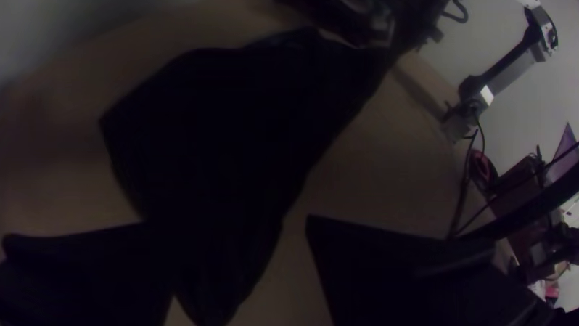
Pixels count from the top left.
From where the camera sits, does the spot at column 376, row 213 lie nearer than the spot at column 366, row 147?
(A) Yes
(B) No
(A) Yes

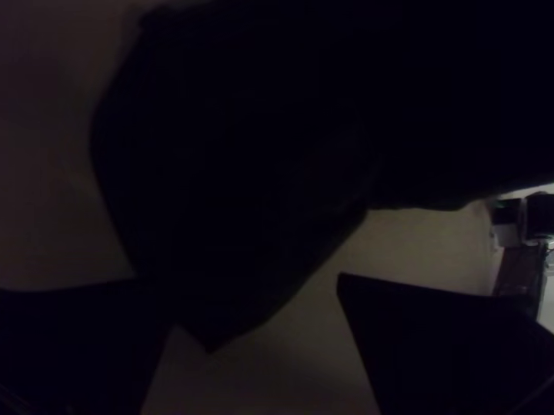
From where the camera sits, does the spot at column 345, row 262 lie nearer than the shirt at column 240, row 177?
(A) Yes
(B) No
(B) No

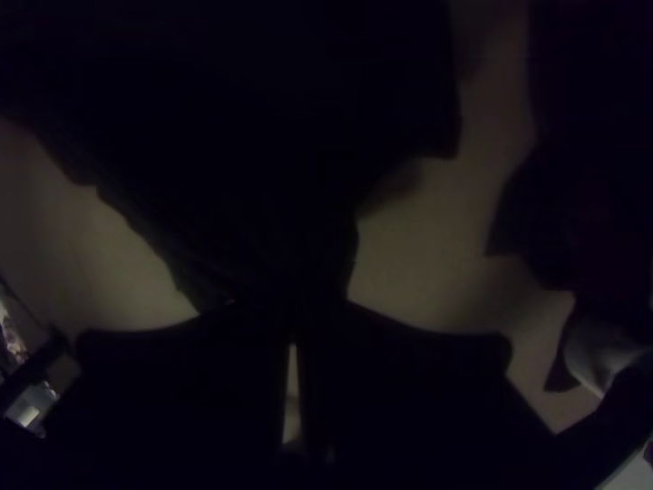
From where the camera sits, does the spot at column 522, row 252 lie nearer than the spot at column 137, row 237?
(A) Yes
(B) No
(A) Yes

